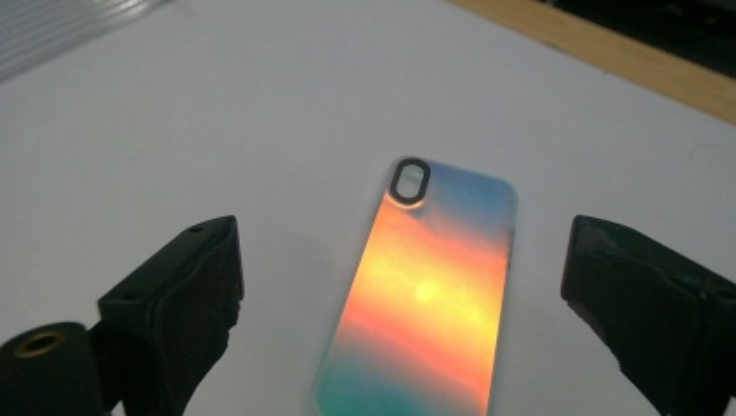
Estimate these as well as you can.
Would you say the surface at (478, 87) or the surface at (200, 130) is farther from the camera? the surface at (478, 87)
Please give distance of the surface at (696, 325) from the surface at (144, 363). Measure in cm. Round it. Around 9 cm.
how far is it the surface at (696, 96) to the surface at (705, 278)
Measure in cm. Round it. The distance is about 34 cm.
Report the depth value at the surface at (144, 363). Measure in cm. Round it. 6 cm.
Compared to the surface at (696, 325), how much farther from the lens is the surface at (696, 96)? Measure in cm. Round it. About 25 cm further away.
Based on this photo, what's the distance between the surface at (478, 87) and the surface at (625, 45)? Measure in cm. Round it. Around 18 cm, point to point.
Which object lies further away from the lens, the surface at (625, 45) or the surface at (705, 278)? the surface at (625, 45)
